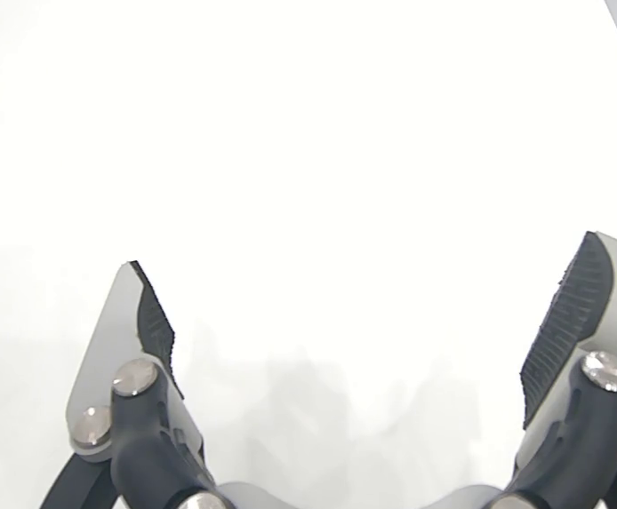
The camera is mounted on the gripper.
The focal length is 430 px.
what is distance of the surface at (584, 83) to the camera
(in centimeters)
28.8 cm.

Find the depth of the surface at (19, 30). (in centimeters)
Close to 31.1 cm.

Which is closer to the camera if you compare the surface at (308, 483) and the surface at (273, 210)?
The surface at (308, 483), I think.

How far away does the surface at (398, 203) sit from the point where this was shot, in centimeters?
Depth: 23.6 cm.

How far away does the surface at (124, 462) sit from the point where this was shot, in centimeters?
7.6 cm from the camera.

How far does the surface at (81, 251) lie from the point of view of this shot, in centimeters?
Approximately 22.6 cm.

